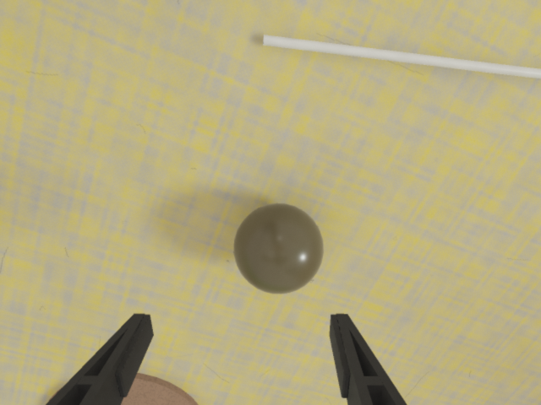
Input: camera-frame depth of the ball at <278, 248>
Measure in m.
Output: ~0.134 m
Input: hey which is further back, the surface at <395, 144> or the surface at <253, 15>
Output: the surface at <395, 144>
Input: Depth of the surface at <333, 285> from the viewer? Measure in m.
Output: ~0.187 m
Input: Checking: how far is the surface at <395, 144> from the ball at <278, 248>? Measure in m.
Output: ~0.075 m
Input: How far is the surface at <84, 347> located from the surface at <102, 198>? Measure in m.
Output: ~0.092 m
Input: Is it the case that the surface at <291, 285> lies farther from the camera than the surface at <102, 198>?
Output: nope
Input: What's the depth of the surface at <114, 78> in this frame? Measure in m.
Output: ~0.143 m
